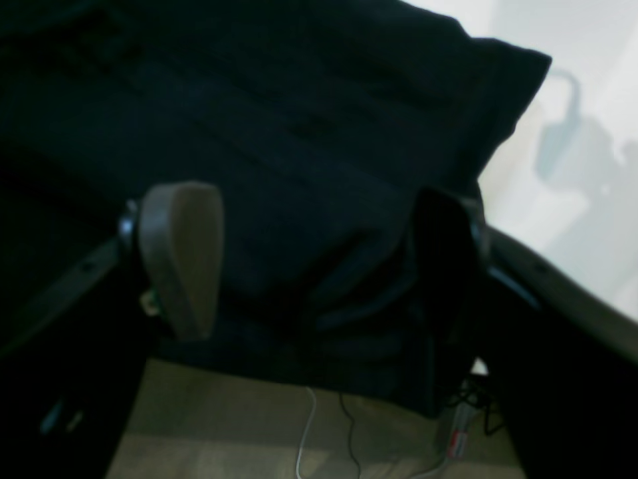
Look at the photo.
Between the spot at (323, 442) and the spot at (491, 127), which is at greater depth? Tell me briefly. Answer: Farther: the spot at (323, 442)
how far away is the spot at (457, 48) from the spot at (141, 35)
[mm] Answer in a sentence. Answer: The distance is about 170mm.
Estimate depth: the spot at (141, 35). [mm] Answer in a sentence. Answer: The spot at (141, 35) sits about 173mm away.
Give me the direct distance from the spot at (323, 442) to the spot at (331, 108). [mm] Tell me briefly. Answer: Around 1045mm.
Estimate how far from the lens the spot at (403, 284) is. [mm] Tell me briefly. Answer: Somewhere near 200mm.
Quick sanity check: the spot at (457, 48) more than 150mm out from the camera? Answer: Yes
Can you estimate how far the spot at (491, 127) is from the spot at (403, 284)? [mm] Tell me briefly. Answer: approx 109mm
